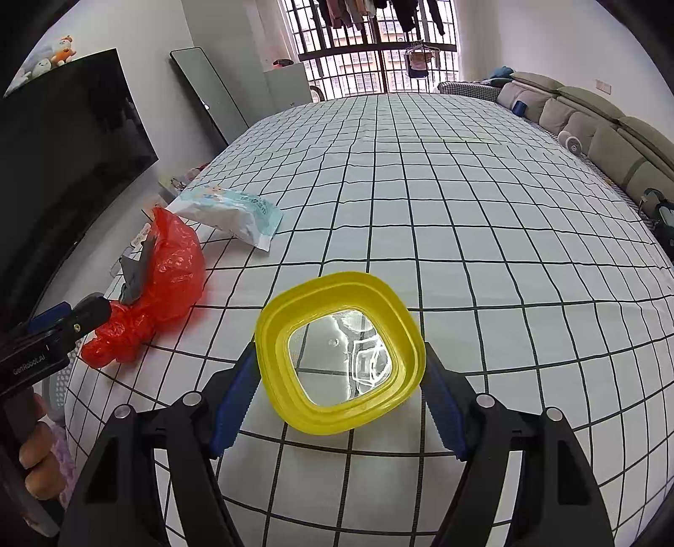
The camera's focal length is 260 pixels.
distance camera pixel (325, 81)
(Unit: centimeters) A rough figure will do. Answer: Somewhere near 287 centimeters.
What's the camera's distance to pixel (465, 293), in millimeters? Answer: Close to 169 millimeters.
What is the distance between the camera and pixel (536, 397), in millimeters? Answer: Maybe 111 millimeters.
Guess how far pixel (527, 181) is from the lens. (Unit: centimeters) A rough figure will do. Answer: 26 centimeters from the camera.
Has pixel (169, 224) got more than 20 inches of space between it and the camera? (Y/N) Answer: N.
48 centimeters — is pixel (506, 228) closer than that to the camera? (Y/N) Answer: Y.
